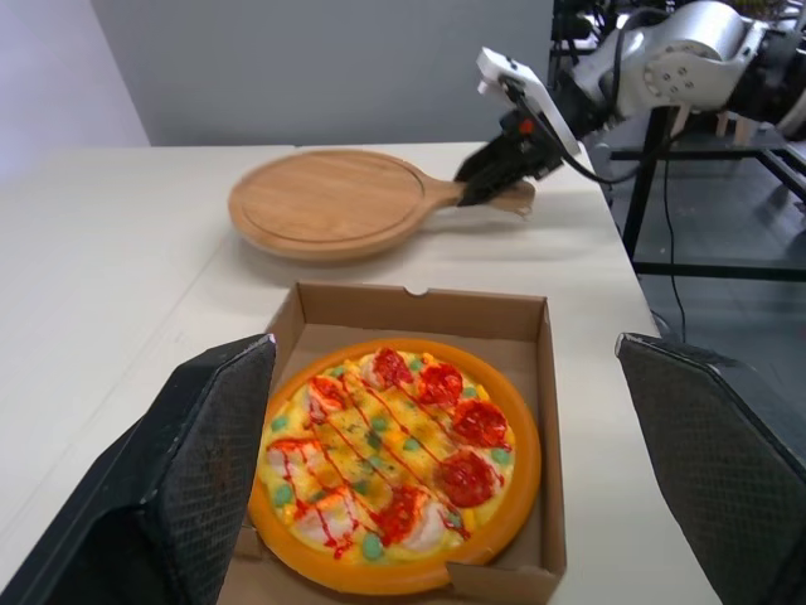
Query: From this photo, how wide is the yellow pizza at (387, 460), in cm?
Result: 14 cm
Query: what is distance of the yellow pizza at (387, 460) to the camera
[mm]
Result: Roughly 271 mm.
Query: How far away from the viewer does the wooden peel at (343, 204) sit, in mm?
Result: I'd estimate 497 mm.
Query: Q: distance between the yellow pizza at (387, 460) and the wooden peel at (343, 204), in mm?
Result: They're about 296 mm apart.
